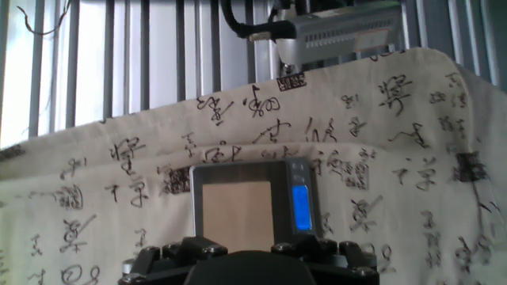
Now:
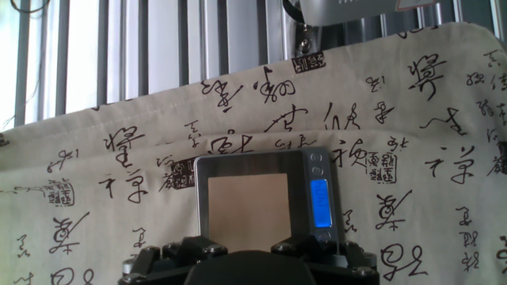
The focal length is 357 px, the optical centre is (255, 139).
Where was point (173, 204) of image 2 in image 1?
[171, 208]
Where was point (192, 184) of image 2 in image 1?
[188, 190]
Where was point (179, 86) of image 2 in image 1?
[177, 102]
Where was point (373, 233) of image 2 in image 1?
[348, 234]
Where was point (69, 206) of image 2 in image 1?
[78, 209]
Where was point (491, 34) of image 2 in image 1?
[449, 59]
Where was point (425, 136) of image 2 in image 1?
[392, 148]
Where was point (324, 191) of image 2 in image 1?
[304, 196]
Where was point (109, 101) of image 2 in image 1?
[114, 115]
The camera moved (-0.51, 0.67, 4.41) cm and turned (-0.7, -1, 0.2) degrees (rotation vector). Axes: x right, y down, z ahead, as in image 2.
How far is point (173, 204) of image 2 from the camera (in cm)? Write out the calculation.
In image 1: (171, 208)
Lens distortion: small
Without the rotation = (171, 208) rotated by (0.7, 1, -0.2) degrees = (178, 204)
Parallax in x = 178 - 173 = 5 px, too small to triangulate
Depth ≈ 33.2 cm
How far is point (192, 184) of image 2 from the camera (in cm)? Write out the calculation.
In image 1: (188, 190)
Lens distortion: small
Without the rotation = (188, 190) rotated by (0.7, 1, -0.2) degrees = (195, 186)
Parallax in x = 195 - 192 = 3 px, too small to triangulate
Depth ≈ 33.4 cm
